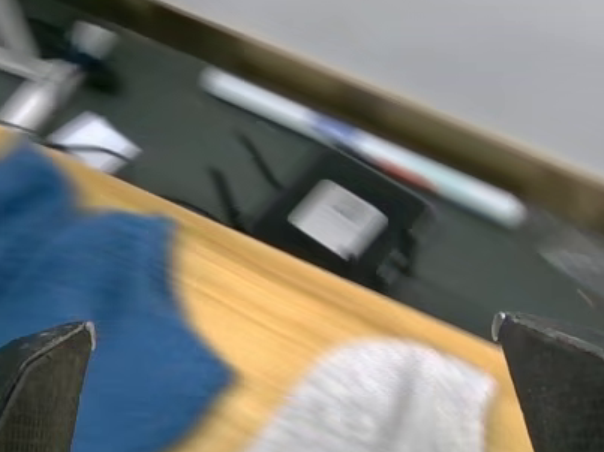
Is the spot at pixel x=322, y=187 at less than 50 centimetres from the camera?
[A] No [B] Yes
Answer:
[A] No
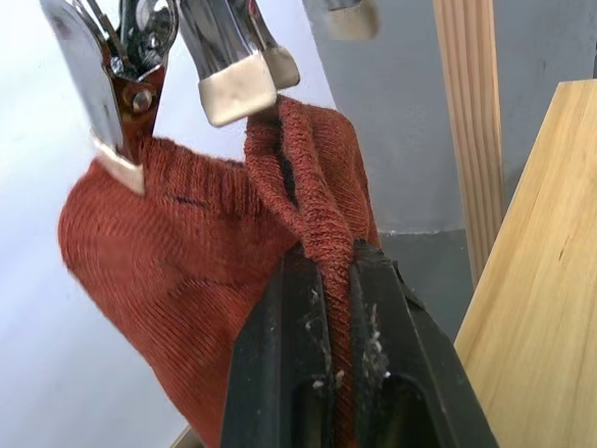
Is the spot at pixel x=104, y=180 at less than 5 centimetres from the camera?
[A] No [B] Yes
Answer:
[A] No
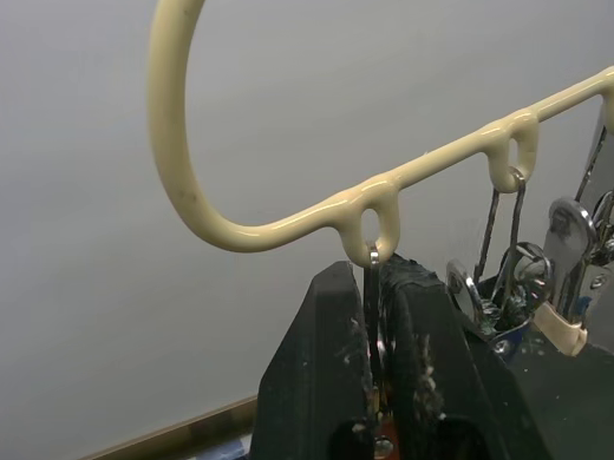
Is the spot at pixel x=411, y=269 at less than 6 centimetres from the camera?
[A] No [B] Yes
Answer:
[A] No
